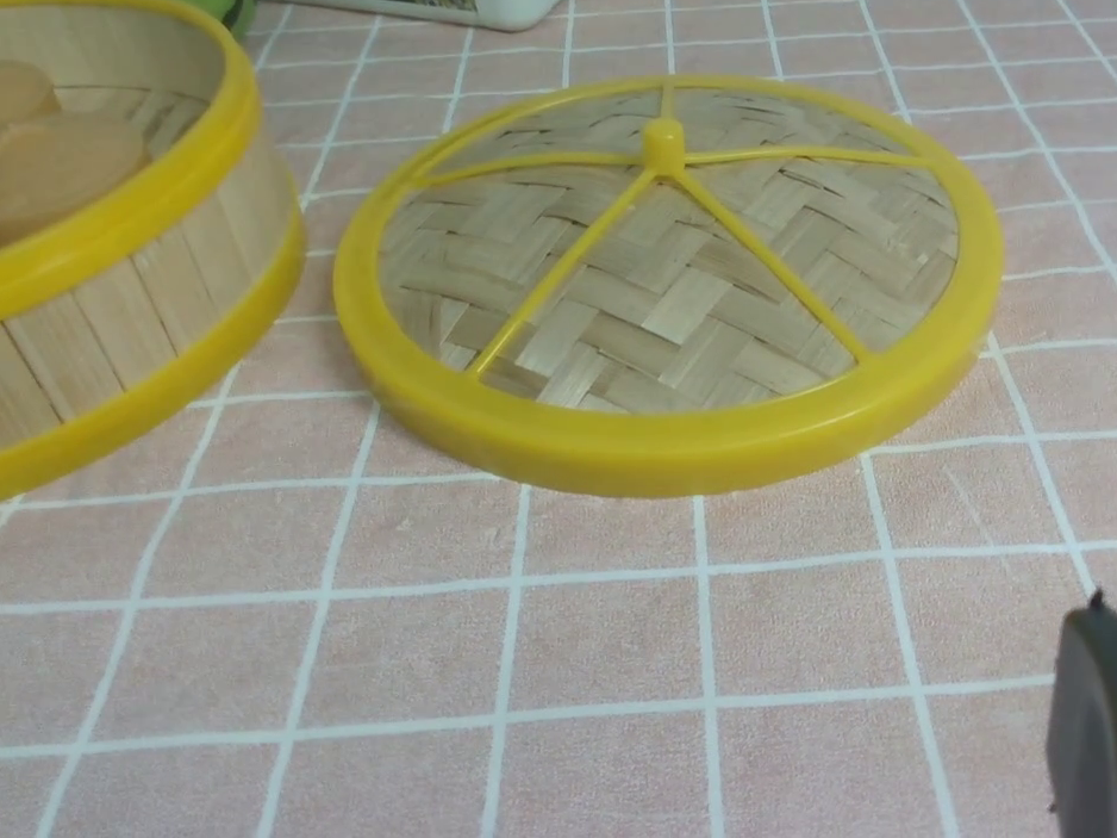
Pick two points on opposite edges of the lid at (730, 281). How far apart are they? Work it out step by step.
True span ≈ 21.4 cm
Endpoints: (339, 310), (1000, 261)
Span in the image = √((1000 - 339)² + (310 - 261)²) = 663 px
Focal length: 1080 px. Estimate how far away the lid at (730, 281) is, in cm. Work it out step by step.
Distance = focal length · true span / span in the image = 1080 · 21.4 / 663 = 34.9 cm
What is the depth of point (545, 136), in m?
0.41
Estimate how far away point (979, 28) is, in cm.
51.9
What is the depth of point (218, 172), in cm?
33.4
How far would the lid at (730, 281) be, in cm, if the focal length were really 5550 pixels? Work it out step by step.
Distance = focal length · true span / span in the image = 5550 · 21.4 / 663 = 179.1 cm
